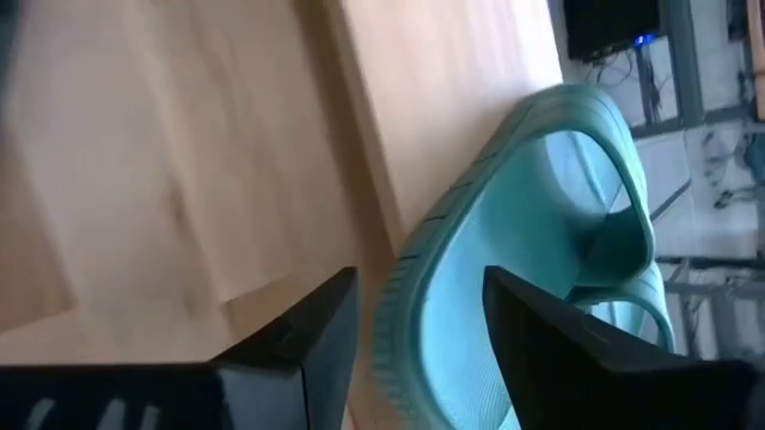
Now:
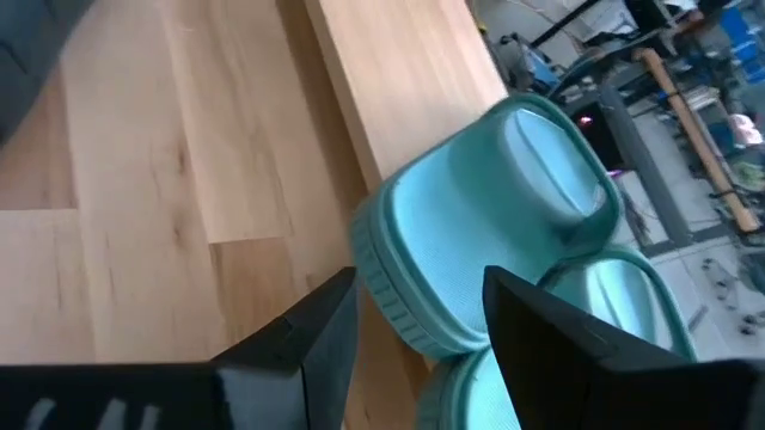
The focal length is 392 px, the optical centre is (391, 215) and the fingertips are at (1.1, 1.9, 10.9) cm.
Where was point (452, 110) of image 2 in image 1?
[491, 102]
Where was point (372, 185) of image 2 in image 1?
[396, 243]
